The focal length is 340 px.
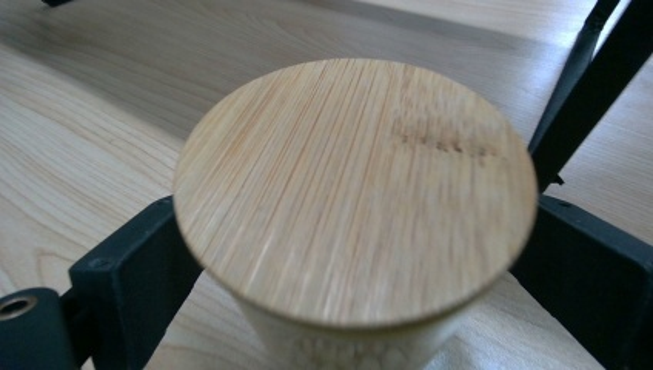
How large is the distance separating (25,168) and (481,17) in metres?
0.312

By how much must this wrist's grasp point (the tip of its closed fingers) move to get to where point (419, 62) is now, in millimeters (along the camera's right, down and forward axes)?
(52, -86, 105)

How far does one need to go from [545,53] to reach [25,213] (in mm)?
306

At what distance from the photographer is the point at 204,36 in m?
0.256

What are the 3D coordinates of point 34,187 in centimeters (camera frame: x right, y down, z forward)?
(-14.2, 0.1, 16.2)

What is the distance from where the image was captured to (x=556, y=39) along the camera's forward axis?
0.230 m

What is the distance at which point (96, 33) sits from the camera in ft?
0.883

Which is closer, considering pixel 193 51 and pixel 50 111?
pixel 50 111

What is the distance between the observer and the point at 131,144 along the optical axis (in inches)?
7.05

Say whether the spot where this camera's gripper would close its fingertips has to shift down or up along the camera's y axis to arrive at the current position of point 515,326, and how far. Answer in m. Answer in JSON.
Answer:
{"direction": "down", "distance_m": 0.039}

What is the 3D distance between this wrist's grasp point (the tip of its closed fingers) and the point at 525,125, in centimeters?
11.7

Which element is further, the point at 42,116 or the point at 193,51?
the point at 193,51

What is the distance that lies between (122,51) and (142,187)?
147 mm

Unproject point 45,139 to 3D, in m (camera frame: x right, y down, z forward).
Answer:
(-0.156, -0.026, 0.185)

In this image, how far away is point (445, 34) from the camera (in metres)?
0.242

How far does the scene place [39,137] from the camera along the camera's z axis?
0.186m

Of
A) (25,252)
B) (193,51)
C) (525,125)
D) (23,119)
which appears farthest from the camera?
(193,51)

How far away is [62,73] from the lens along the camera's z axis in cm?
23.1

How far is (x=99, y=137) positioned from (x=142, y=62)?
0.079m

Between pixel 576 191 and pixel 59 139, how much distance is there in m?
0.260

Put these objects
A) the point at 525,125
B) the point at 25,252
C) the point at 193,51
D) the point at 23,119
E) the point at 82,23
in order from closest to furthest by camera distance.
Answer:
the point at 25,252, the point at 525,125, the point at 23,119, the point at 193,51, the point at 82,23

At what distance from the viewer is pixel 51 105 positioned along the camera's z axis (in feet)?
0.675

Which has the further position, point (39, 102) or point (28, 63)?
point (28, 63)

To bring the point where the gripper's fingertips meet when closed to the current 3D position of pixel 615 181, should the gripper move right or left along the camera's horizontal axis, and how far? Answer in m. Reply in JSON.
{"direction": "right", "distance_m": 0.117}

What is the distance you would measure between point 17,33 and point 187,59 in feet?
0.551

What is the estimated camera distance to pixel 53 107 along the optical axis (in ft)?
0.672

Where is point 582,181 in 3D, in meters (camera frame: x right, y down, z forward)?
(0.112, -0.002, 0.145)
